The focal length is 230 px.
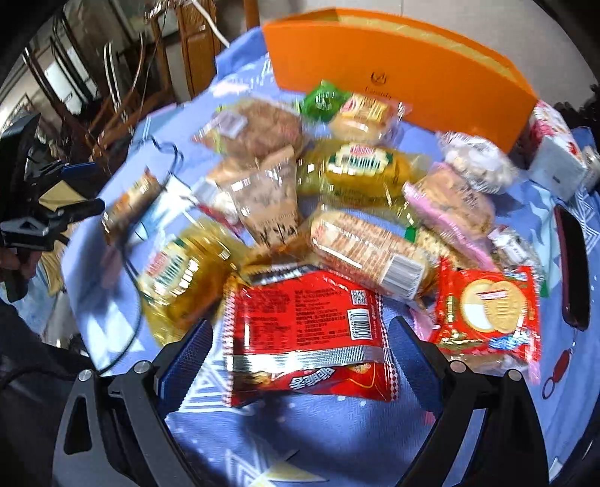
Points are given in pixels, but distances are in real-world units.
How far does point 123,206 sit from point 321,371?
26.8 centimetres

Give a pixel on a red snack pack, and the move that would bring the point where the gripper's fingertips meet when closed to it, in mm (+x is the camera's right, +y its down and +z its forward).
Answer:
(308, 330), offset (3, 9, 6)

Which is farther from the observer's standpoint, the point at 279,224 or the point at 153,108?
the point at 153,108

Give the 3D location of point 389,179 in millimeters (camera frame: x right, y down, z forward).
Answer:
(68, -58, 164)

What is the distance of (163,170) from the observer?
0.840ft

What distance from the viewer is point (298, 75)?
0.820 feet

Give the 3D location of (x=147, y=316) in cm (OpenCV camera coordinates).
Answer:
(-10.9, 4.4, 13.4)

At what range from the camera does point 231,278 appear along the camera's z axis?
16.2 cm

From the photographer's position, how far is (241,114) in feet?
0.590

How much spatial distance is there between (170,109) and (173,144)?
1.662 ft

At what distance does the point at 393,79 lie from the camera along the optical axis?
188 mm

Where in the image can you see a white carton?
(554, 149)

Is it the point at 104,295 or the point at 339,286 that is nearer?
the point at 339,286

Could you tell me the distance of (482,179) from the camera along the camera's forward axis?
0.488 feet

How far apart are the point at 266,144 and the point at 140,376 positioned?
0.186 m

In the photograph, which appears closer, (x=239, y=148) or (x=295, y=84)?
(x=239, y=148)

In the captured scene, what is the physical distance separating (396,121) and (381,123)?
3.8 centimetres

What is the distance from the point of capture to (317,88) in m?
0.224

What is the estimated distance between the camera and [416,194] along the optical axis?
0.144 m

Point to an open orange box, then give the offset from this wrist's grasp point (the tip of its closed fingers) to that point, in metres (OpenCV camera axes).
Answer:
(394, 67), offset (0.099, -0.238, 0.043)
